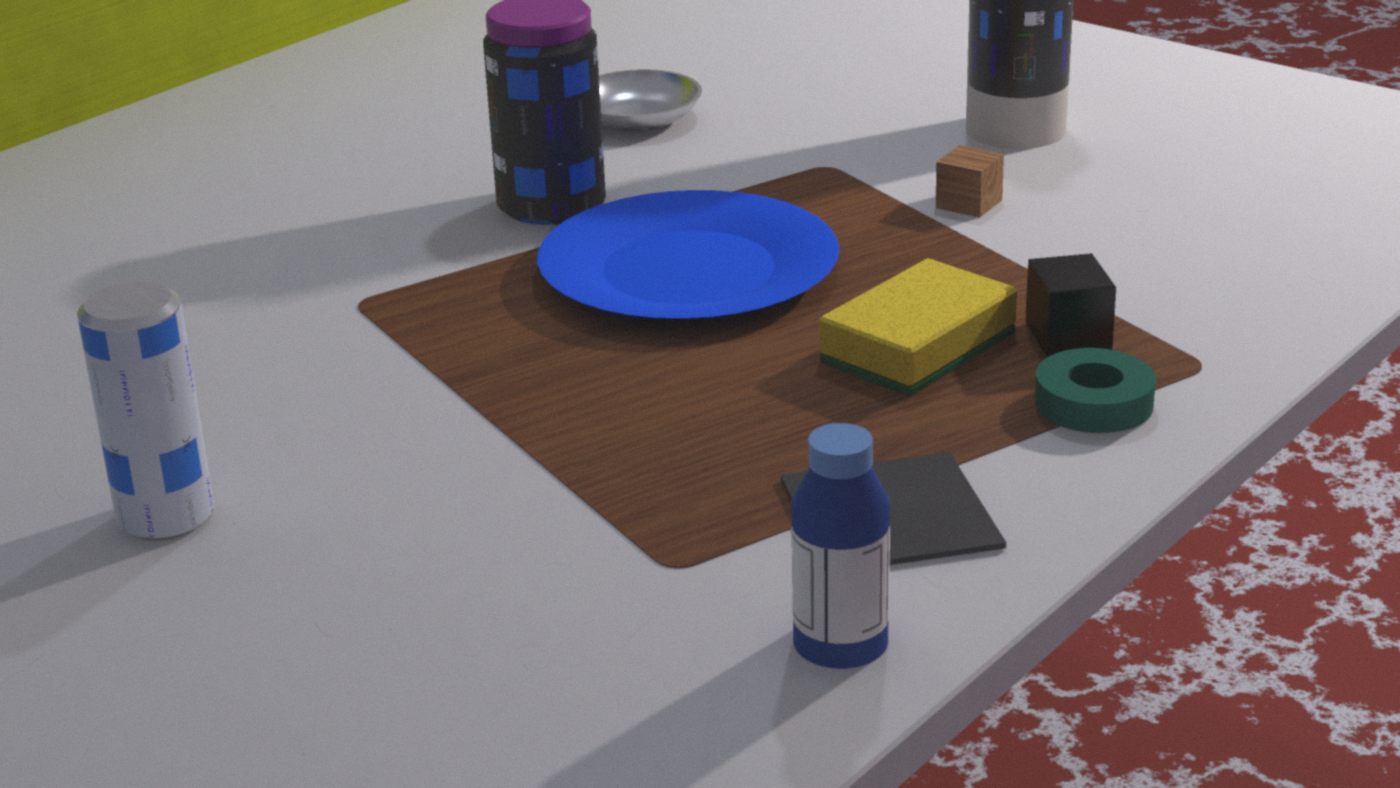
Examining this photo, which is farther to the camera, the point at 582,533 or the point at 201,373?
the point at 201,373

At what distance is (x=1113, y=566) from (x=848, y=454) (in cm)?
20.6

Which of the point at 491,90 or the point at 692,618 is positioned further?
the point at 491,90

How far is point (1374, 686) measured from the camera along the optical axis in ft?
6.90

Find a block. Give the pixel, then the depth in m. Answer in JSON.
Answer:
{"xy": [969, 181], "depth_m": 1.510}

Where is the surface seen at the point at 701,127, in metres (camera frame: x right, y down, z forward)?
(0.001, -0.206, 1.682)

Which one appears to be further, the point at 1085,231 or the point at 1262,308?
the point at 1085,231

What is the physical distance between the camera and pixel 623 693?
3.435ft

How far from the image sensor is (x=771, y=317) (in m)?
1.39

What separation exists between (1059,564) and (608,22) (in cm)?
91.4

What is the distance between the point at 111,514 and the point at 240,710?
0.693 feet

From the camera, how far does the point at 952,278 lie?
1.36 m

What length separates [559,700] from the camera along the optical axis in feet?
3.42

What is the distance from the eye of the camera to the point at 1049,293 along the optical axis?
1.31 meters

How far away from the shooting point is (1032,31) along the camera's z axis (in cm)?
158.0

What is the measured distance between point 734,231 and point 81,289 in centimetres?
44.2

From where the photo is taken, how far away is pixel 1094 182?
5.135 feet

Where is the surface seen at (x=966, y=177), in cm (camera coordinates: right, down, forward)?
(18.4, -15.0, 151.0)
